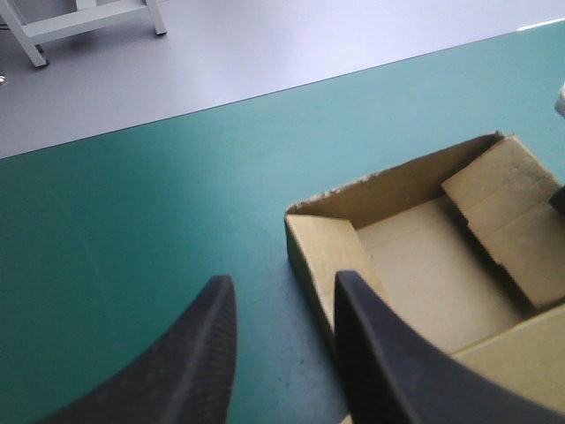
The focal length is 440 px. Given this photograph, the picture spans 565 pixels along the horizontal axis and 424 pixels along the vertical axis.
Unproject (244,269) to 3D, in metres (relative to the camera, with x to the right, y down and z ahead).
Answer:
(-0.042, 0.097, 0.532)

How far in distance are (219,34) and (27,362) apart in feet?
5.857

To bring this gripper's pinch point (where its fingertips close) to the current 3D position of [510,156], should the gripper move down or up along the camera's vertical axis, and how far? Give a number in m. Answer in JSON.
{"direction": "up", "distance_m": 0.067}

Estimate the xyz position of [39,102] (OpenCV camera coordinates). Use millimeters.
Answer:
(-981, -362, 1808)

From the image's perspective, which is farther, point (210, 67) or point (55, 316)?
point (210, 67)

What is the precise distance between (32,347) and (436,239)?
487 mm

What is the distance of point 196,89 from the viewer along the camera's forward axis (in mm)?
1809

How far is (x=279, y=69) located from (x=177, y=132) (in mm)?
1280

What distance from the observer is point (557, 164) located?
60.0 cm

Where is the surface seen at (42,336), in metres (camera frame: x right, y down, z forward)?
(-0.268, 0.167, 0.501)

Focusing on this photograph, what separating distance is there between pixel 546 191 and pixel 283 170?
0.316 meters

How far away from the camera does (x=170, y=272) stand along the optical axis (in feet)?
1.758

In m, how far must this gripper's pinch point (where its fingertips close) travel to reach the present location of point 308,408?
0.378

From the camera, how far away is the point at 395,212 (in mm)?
556

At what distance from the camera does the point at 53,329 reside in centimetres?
50.5

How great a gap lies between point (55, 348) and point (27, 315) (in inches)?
2.26

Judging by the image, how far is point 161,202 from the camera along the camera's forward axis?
596mm

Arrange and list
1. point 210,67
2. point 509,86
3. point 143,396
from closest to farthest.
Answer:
point 143,396
point 509,86
point 210,67

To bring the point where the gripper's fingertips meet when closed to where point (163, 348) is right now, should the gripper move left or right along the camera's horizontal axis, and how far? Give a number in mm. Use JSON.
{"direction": "left", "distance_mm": 23}

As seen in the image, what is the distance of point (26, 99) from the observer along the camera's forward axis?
5.982ft

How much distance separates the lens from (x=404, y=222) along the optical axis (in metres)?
0.556

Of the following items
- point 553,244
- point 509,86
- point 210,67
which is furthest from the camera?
point 210,67

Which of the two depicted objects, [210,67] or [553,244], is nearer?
[553,244]

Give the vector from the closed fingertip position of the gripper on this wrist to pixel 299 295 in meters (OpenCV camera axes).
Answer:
(0.023, 0.092, 0.390)

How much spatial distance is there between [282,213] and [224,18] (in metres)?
1.755

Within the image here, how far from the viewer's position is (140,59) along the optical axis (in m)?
1.931

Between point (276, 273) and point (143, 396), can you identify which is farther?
point (276, 273)
